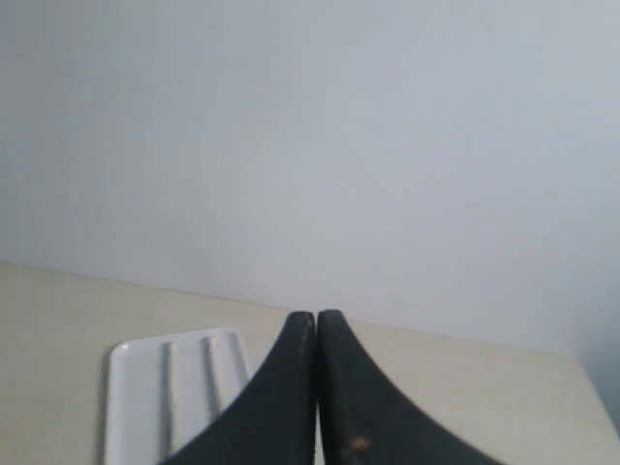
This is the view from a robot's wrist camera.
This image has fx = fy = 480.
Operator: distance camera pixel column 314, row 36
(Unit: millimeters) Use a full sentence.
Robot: The distance from the camera to pixel column 314, row 36 comes out to 637mm.
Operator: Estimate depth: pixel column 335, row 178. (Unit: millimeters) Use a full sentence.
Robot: The camera is separated from pixel column 335, row 178 by 732mm.
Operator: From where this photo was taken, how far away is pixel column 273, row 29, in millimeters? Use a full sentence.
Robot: Pixel column 273, row 29 appears at a camera distance of 641mm.
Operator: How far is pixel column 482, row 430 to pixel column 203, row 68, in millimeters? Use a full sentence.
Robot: The straight-line distance between pixel column 482, row 430 and pixel column 203, row 68 is 646mm.
